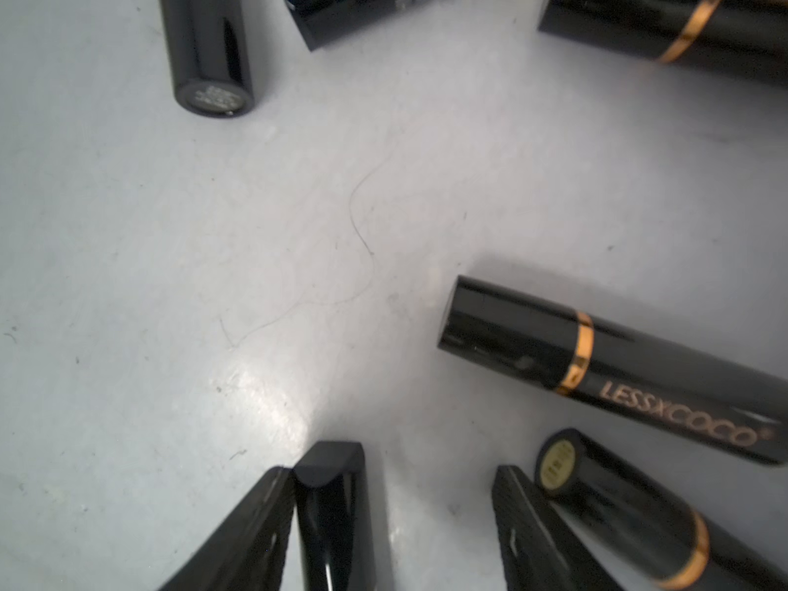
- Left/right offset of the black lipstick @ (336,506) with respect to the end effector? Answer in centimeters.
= 1.5 to the left
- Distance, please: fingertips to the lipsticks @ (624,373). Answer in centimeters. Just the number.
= 6.5
